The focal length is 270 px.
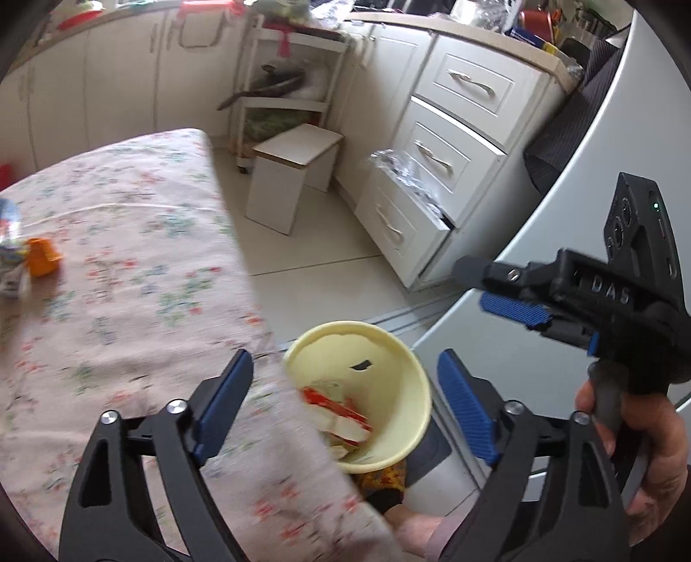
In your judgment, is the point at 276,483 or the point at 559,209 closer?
the point at 276,483

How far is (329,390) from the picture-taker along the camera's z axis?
0.479m

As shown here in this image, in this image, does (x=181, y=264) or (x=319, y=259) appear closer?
(x=181, y=264)

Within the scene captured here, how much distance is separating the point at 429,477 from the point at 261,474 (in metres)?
0.568

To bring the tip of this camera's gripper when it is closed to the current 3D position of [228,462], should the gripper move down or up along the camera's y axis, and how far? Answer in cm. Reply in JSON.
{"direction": "down", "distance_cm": 5.3}

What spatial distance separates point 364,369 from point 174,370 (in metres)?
0.381

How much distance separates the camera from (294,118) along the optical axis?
909 mm

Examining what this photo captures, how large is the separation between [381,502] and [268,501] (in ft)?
1.225

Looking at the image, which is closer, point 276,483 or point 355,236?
point 276,483

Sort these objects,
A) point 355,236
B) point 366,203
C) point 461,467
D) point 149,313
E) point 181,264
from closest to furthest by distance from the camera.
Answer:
point 149,313
point 181,264
point 461,467
point 366,203
point 355,236

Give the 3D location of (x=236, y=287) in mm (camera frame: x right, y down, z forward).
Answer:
(-72, 4, 169)

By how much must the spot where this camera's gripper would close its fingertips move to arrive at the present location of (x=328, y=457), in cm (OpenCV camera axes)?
(-0.8, 5.6, -1.3)

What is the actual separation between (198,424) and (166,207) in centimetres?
20.9

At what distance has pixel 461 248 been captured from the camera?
2.162 ft

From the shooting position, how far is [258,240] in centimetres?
78.2

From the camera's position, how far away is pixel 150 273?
0.155 metres

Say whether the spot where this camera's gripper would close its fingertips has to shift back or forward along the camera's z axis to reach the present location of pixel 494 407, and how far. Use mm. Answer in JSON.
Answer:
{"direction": "back", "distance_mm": 61}

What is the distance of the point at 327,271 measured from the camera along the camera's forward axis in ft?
2.567

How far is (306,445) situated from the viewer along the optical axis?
0.386 ft

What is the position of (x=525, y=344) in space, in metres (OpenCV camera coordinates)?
(0.277, 0.096, 0.332)

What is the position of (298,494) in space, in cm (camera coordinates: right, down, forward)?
(-2.2, 10.3, 9.8)

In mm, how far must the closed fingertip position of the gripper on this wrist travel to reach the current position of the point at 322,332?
243

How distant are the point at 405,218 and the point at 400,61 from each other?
1.602 feet

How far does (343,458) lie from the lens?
16.13 inches

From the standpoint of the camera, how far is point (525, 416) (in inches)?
2.42

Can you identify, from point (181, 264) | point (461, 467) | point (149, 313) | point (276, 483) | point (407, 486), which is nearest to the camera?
point (276, 483)

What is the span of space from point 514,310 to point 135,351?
0.855ft
